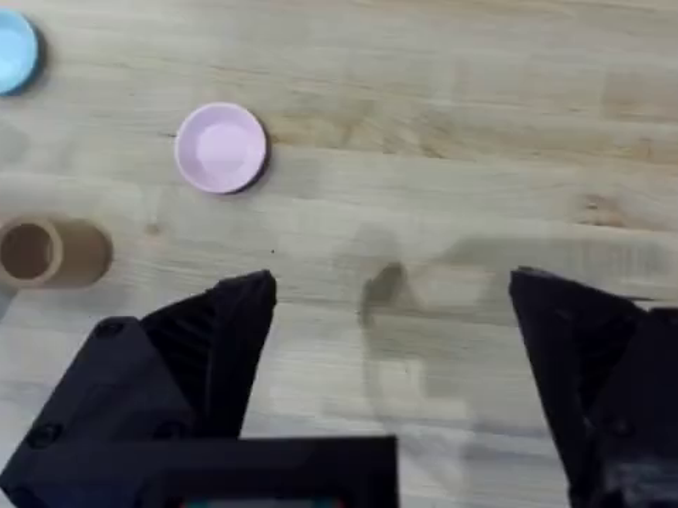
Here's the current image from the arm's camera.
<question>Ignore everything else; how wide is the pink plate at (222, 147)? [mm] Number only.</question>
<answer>79</answer>
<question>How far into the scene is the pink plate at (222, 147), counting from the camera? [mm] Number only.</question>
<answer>450</answer>
